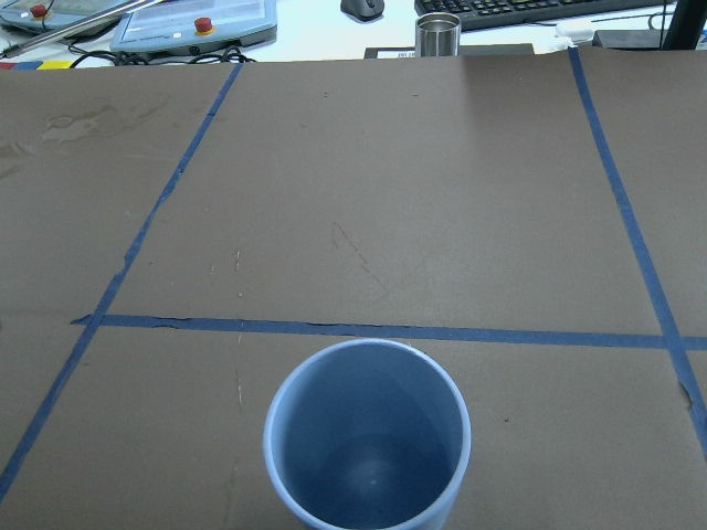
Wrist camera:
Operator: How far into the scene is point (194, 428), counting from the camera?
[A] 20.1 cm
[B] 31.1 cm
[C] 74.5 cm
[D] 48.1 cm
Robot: B
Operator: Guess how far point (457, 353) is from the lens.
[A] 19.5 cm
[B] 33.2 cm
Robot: B
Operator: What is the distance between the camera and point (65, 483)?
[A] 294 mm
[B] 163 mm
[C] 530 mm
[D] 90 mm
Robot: A
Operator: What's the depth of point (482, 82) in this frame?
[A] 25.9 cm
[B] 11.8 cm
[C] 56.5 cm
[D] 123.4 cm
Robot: C
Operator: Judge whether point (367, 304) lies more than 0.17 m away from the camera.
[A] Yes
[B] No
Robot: A
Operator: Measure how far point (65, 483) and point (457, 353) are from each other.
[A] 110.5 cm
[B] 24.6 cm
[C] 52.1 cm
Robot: B
